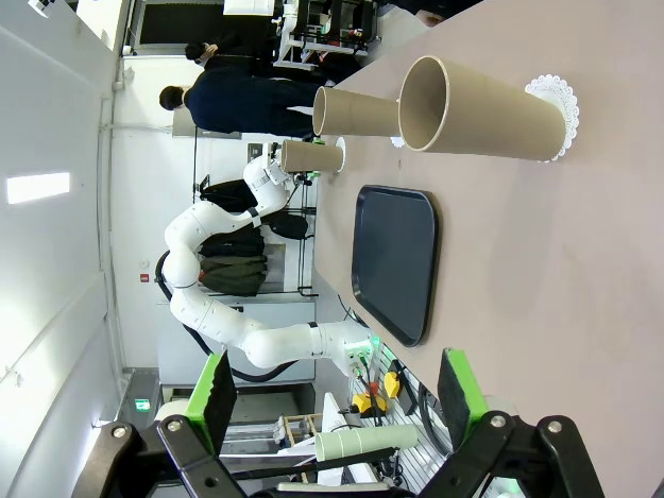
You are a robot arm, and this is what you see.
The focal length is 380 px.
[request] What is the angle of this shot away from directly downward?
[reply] 73 degrees.
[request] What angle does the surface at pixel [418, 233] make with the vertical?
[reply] 90 degrees.
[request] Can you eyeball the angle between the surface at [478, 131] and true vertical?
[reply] 4 degrees.
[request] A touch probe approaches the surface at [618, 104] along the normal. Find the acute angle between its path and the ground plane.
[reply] 90 degrees.
